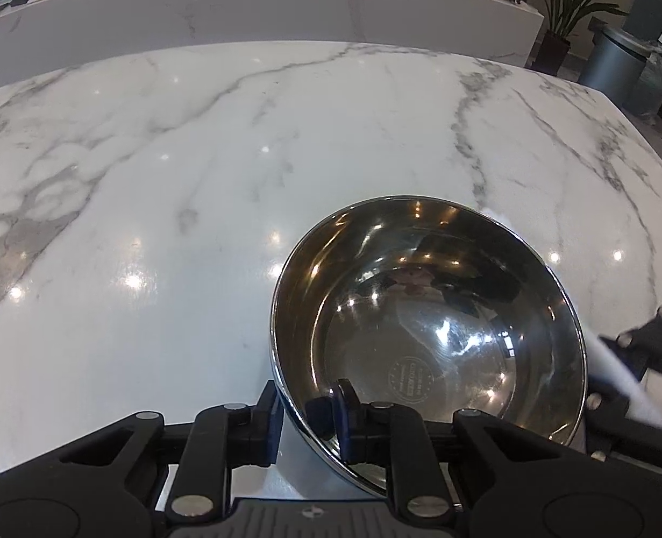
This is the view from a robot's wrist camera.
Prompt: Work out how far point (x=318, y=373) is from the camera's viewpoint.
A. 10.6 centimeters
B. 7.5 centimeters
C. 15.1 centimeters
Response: C

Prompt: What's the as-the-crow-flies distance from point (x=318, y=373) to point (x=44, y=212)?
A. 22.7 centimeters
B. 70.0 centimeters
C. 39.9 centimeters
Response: A

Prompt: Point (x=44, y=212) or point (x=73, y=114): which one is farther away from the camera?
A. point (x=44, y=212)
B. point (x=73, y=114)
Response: B

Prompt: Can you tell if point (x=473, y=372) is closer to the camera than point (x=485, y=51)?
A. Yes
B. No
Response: A

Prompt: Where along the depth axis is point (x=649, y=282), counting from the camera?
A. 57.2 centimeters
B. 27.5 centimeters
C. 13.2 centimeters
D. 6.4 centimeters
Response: B

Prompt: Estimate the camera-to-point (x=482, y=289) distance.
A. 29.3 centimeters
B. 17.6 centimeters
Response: B

